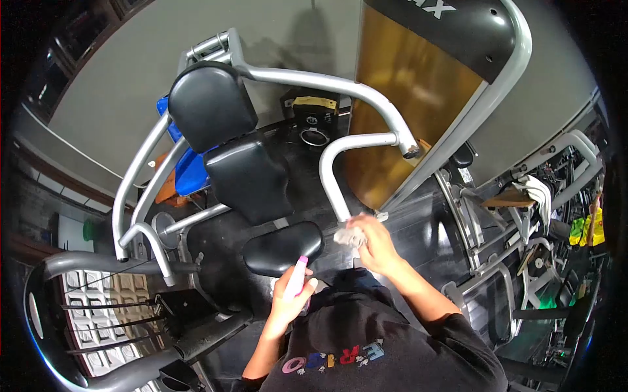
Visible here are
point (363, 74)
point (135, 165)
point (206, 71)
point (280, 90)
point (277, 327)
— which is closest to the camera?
point (277, 327)

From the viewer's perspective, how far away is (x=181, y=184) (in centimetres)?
107.4

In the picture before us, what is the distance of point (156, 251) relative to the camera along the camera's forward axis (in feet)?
1.38

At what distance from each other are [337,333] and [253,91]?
1.40 metres

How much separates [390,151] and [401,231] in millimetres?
728

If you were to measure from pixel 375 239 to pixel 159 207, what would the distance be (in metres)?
1.75

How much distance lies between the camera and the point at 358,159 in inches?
40.41

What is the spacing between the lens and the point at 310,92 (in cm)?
119.9

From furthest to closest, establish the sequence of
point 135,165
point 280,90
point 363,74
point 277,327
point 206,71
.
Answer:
1. point 280,90
2. point 363,74
3. point 135,165
4. point 206,71
5. point 277,327

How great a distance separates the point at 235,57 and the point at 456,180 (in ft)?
6.12

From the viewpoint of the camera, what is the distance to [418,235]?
137.1cm

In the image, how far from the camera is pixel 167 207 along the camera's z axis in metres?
1.48

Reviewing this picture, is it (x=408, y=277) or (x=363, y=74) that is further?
(x=363, y=74)

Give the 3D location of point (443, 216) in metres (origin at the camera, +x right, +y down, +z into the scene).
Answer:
(1.093, 0.090, 1.417)

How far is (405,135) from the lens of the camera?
45.4 centimetres

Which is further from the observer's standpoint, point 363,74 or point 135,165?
point 363,74

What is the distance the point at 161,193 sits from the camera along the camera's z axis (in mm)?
1247

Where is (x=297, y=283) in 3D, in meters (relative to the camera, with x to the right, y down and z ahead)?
(-0.026, 0.140, 0.346)

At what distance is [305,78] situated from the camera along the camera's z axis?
0.49 meters

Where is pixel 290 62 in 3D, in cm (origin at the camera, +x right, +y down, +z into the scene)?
(-14.4, -94.3, 107.4)

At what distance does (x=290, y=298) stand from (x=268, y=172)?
51.2cm

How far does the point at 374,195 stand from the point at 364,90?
0.93m
